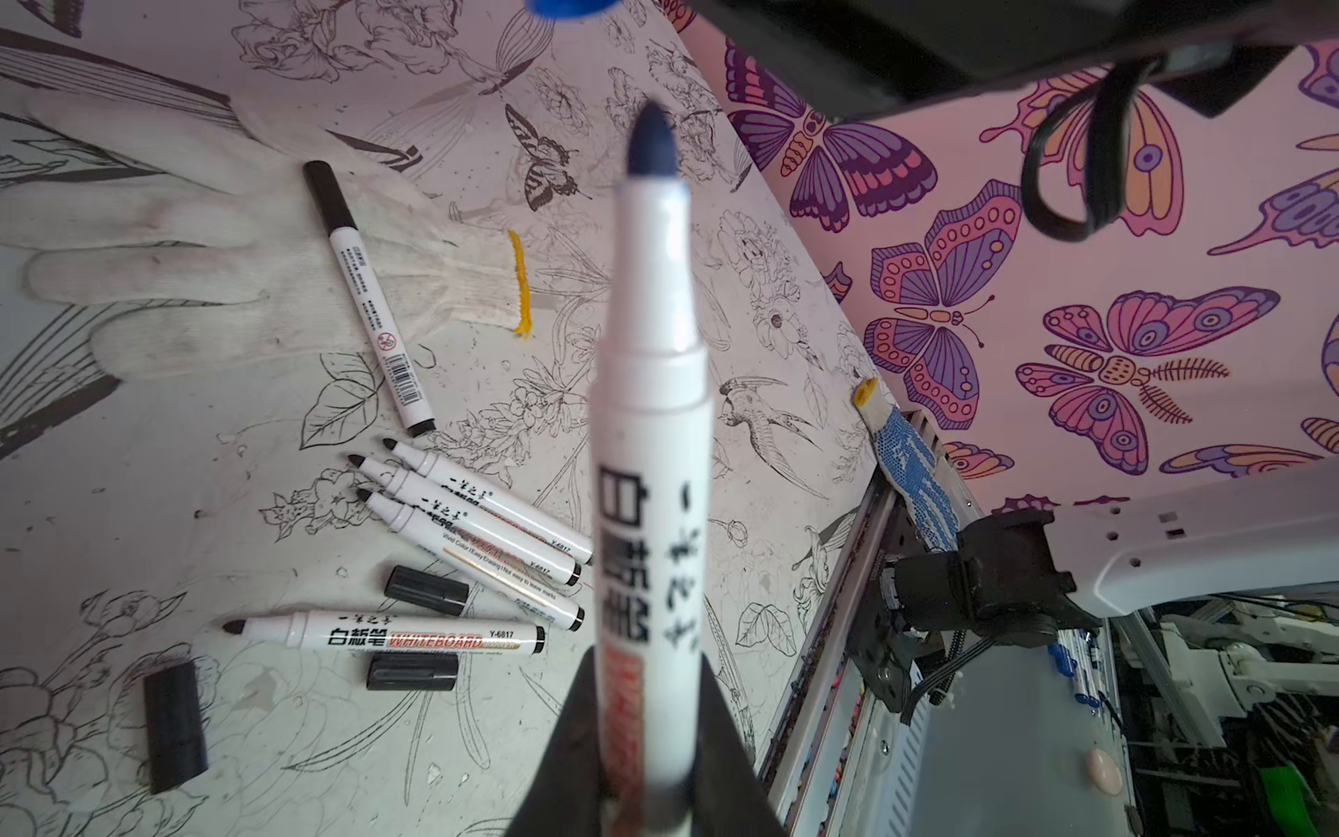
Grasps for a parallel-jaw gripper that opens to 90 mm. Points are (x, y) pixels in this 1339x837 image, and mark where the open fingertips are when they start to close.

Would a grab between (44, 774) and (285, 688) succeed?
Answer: Yes

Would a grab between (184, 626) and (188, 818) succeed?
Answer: Yes

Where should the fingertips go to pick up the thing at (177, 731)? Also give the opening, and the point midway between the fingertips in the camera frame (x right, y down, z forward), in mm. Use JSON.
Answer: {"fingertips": [[99, 752], [245, 694]], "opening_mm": 36, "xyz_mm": [-161, 100, 160]}

